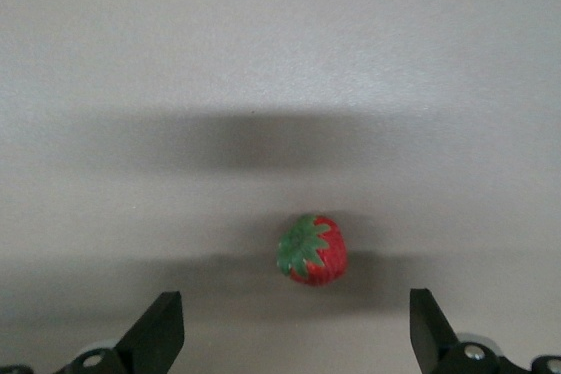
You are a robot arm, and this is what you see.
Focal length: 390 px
- the strawberry range from camera: 17.6 centimetres
- breadth of the strawberry: 3.2 centimetres
